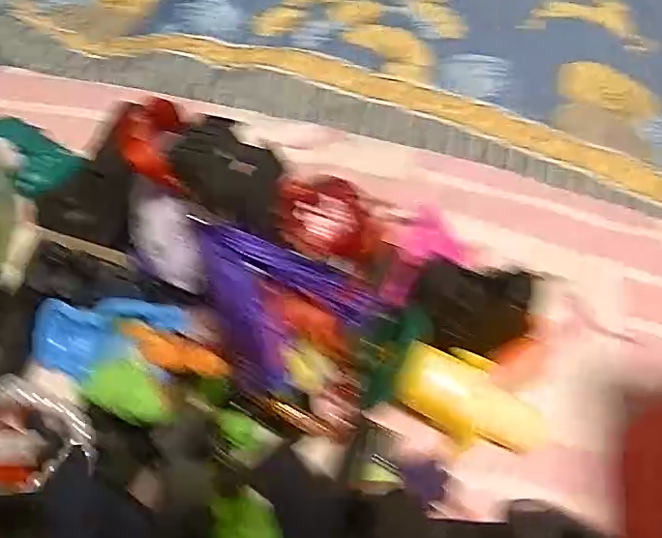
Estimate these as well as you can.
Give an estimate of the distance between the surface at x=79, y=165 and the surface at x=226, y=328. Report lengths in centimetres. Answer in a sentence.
The 3D distance between the surface at x=79, y=165 and the surface at x=226, y=328 comes to 14 cm.
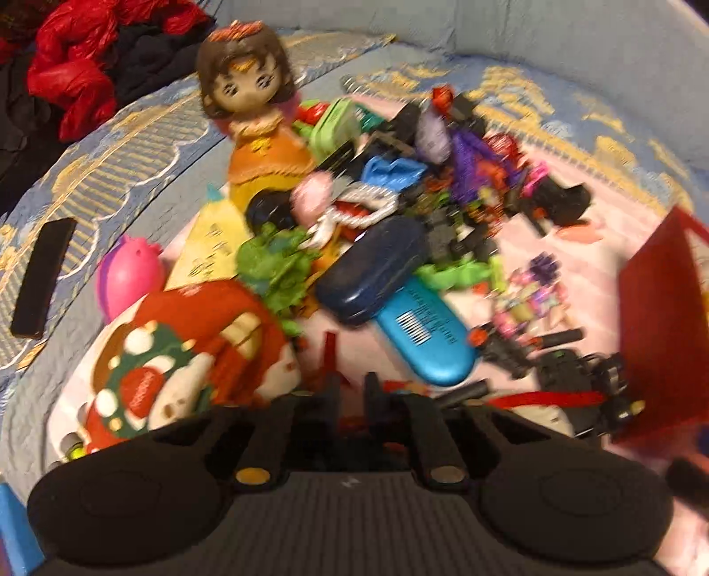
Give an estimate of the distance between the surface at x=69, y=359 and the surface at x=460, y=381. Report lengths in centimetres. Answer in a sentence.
The 3D distance between the surface at x=69, y=359 and the surface at x=460, y=381 comes to 36 cm.
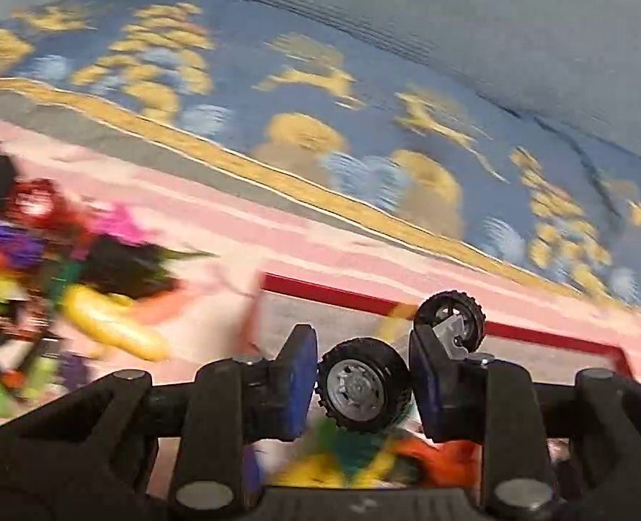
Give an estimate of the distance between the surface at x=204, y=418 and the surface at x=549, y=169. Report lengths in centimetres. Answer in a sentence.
The 3D distance between the surface at x=204, y=418 and the surface at x=549, y=169 comes to 85 cm.
